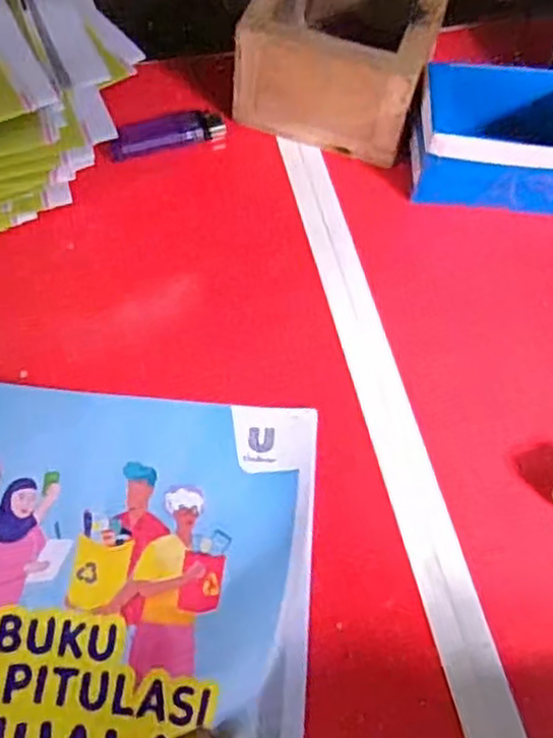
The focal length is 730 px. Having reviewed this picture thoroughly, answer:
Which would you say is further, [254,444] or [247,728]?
[254,444]

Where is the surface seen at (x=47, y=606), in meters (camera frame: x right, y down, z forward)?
(-0.111, 0.115, 0.356)

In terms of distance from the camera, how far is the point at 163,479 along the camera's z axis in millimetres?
389

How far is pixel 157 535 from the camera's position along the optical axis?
0.373 m

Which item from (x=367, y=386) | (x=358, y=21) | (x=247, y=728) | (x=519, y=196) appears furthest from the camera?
(x=358, y=21)

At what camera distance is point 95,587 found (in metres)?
0.360

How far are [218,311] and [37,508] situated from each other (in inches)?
6.02

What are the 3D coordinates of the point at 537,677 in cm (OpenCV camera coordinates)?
(14.8, 17.5, 42.4)

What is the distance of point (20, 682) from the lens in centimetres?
33.9

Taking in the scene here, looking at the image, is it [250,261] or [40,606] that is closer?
[40,606]

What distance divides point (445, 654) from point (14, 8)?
47.6 centimetres

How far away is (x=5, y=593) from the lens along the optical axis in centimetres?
35.7

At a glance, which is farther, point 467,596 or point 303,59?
point 303,59

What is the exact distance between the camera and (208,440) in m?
0.401

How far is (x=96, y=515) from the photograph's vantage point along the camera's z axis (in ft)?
1.235

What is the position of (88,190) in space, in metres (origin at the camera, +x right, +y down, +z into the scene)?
(-0.123, -0.117, 0.468)

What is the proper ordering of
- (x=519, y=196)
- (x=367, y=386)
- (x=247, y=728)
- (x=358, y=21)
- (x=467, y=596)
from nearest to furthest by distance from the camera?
(x=247, y=728) < (x=467, y=596) < (x=367, y=386) < (x=519, y=196) < (x=358, y=21)

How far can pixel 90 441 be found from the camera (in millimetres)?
396

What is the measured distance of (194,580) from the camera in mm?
365

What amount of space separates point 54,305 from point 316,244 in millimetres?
169

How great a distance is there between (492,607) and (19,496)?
0.923ft

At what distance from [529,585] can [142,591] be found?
227mm
